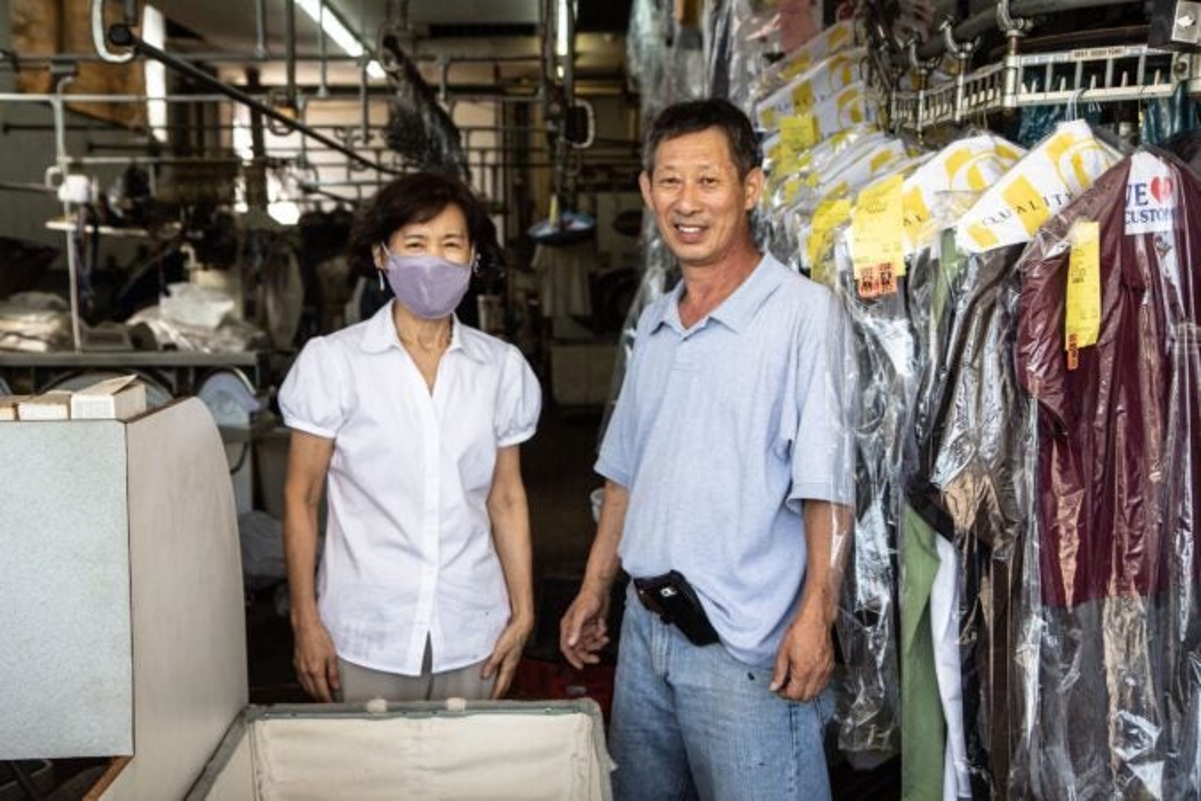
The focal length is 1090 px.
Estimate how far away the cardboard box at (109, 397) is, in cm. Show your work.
Opposite edges: (69, 410), (147, 395)
True span ≈ 9.4 cm
Apparent span = √((147 − 69)² + (410 − 395)²) = 79 px
Distance from the camera = focal length × true span ÷ apparent span = 1090 × 9.4 ÷ 79 = 129.7 cm
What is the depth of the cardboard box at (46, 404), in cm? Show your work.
Opposite edges: (16, 406), (69, 406)
True span ≈ 6.3 cm
Apparent span = 69 − 16 = 53 px
Distance from the camera = focal length × true span ÷ apparent span = 1090 × 6.3 ÷ 53 = 129.6 cm
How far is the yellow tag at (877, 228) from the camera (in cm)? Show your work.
Opposite edges: (876, 180), (879, 297)
True span ≈ 19.4 cm
Apparent span = √((879 − 876)² + (297 − 180)²) = 117 px
Distance from the camera = focal length × true span ÷ apparent span = 1090 × 19.4 ÷ 117 = 180.7 cm
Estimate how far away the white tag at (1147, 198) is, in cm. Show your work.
Opposite edges: (1147, 152), (1142, 235)
True span ≈ 11.2 cm
Apparent span = √((1147 − 1142)² + (235 − 152)²) = 83 px
Distance from the camera = focal length × true span ÷ apparent span = 1090 × 11.2 ÷ 83 = 147.1 cm
